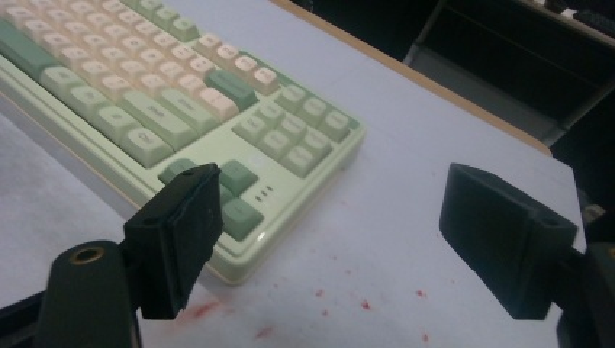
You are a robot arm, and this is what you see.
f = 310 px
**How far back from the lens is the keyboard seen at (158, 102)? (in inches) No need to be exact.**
8 in

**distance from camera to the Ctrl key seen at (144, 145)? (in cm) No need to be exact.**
17 cm

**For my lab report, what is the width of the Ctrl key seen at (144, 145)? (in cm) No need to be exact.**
2 cm

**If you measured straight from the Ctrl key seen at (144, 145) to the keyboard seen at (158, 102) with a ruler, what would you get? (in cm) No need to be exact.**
4 cm

